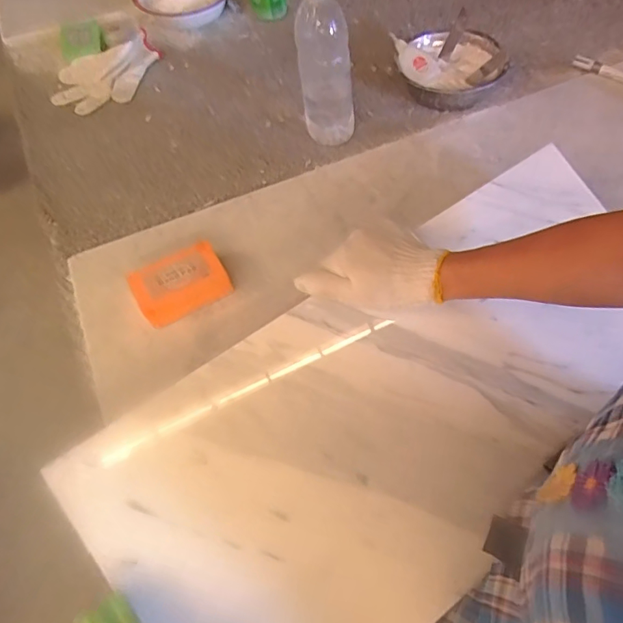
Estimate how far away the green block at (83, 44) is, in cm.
78.4
